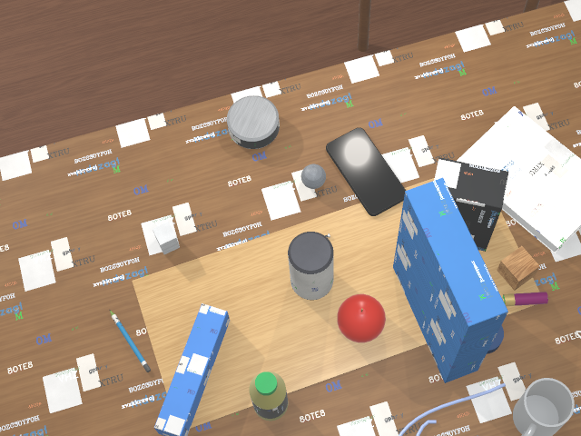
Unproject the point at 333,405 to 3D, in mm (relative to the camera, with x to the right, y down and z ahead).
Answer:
(63, 275, 1483)

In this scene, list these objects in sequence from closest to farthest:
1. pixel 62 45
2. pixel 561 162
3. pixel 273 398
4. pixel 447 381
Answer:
pixel 273 398, pixel 447 381, pixel 561 162, pixel 62 45

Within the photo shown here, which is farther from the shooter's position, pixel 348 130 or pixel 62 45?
pixel 62 45

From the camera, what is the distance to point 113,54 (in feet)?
8.57

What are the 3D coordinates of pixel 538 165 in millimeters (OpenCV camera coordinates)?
(393, -83, 1599)

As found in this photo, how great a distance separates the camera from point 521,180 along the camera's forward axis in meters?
1.59

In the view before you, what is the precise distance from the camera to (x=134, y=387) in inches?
59.24

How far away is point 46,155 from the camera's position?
1665 millimetres

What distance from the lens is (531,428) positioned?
1379 millimetres

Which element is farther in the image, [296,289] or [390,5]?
[390,5]

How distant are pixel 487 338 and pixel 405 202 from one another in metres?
0.21

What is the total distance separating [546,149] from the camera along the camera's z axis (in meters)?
1.61

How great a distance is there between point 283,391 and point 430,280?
258 millimetres

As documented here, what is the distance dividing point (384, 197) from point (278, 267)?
0.20 m

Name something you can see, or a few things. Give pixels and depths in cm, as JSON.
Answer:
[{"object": "pen", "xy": [130, 341], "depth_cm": 152.5}, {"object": "block", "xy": [166, 238], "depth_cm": 155.4}]

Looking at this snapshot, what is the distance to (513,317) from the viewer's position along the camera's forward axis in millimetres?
1527

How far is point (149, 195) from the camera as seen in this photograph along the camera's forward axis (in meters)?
1.63

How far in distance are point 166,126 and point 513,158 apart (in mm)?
568
